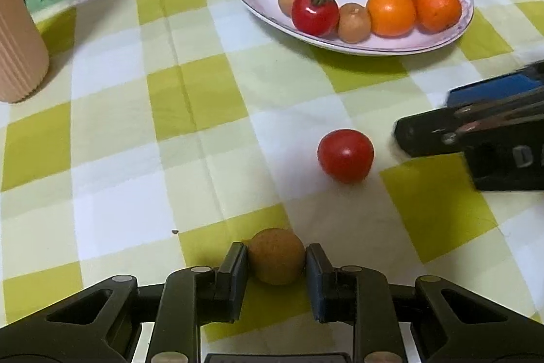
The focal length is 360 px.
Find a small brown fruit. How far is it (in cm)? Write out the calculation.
Position in the image: (275, 250)
Edges: (276, 228), (276, 285)
Span in the image = 285 - 228 = 57 px
Physical span ≈ 2.4 cm
Distance = focal length * physical span / span in the image = 360 * 2.4 / 57 = 15.2 cm
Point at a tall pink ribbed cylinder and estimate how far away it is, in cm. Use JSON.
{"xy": [3, 38], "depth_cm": 16.8}
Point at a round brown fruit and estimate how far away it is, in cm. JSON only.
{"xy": [353, 16], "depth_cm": 21.1}
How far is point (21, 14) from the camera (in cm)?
17.8
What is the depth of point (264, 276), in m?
0.148
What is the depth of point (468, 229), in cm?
17.9
